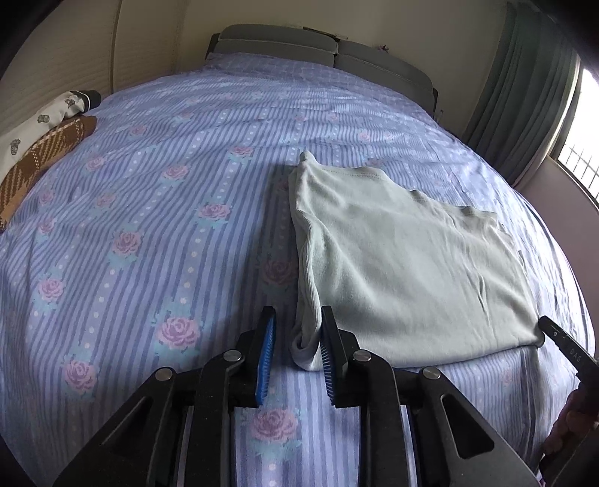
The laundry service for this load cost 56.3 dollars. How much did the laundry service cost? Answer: 56.3 dollars
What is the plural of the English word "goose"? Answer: Geese
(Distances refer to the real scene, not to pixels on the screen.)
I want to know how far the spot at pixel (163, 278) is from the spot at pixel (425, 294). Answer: about 17.0 centimetres
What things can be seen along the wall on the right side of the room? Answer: A dark curtain and a barred window
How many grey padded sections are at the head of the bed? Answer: Two
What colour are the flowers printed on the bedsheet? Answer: The flowers on the bedsheet are pink.
